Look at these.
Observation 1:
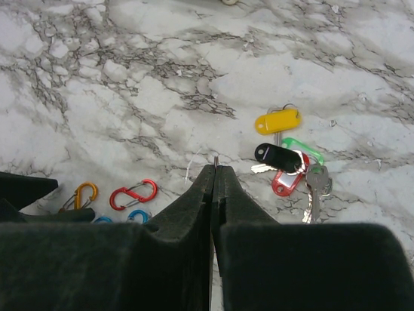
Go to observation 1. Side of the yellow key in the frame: right.
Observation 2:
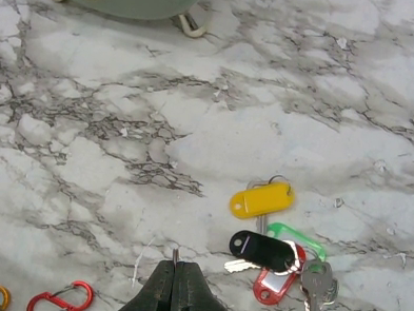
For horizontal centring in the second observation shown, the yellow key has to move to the left.
